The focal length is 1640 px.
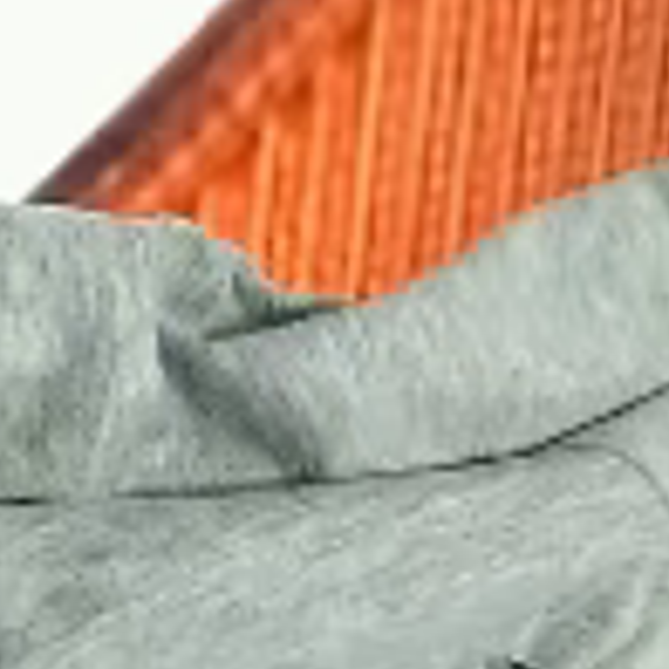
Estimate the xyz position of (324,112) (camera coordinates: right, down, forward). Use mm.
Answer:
(-2, -38, 287)

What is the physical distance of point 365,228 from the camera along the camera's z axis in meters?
0.30

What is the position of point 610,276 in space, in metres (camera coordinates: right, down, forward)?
(0.051, -0.010, 0.313)

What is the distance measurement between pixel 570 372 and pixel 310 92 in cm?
7.0

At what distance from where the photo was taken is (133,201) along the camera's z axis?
0.28 meters

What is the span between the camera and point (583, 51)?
0.31 metres

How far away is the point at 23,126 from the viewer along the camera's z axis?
0.26 m

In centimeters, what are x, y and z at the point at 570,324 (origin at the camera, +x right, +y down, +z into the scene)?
(4.3, -0.2, 30.7)

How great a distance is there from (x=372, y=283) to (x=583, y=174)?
0.157ft

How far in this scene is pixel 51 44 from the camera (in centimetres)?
26.1

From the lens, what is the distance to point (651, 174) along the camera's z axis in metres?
0.32

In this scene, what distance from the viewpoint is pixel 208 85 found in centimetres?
27.6

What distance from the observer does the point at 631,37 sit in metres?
0.31

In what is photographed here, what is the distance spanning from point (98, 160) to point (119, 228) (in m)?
0.02

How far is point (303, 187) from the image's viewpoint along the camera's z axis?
0.29 m

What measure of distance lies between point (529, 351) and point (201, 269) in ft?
0.22
